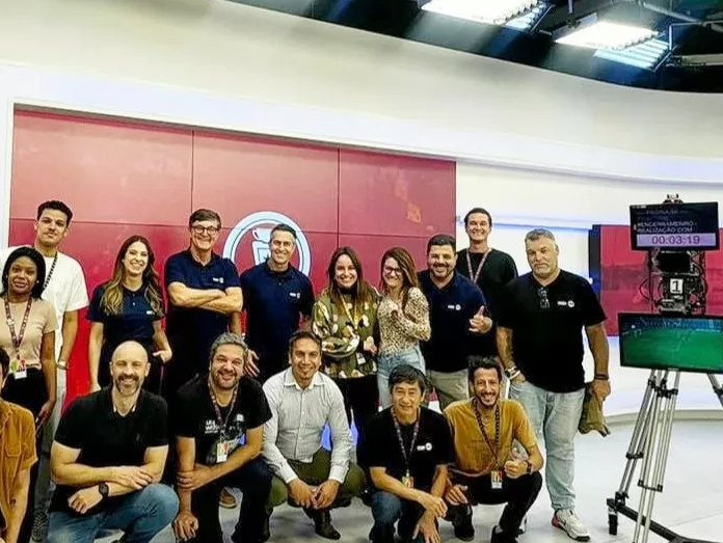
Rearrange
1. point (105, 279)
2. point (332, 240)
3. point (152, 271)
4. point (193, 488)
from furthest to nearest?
point (332, 240) > point (105, 279) > point (152, 271) > point (193, 488)

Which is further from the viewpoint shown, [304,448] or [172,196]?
[172,196]

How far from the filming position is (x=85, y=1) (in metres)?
4.54

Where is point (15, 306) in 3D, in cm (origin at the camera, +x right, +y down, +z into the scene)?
(-179, 19, 324)

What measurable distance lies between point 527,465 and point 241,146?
125 inches

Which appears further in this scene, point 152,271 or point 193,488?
point 152,271

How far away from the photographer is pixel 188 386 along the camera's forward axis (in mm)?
3178

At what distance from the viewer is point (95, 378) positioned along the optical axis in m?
3.53

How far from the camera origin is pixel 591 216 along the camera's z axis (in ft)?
23.6

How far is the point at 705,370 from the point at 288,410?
2066 millimetres

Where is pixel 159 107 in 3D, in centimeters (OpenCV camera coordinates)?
(-145, -116, 465)

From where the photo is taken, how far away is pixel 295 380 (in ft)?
11.3

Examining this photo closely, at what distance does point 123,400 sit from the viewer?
9.37 ft

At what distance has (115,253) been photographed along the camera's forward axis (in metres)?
4.50

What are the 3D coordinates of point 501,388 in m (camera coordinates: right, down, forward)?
(0.74, 0.63, 3.40)

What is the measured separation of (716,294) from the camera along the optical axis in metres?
7.52

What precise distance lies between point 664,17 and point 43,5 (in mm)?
5547

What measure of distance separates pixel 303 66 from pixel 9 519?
4.08 meters

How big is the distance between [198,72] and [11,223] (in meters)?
1.77

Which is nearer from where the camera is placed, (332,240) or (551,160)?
(332,240)

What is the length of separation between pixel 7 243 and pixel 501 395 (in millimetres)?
3233

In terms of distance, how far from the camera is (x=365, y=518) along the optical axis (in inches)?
154

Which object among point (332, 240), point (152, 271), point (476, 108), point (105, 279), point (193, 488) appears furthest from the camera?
point (476, 108)
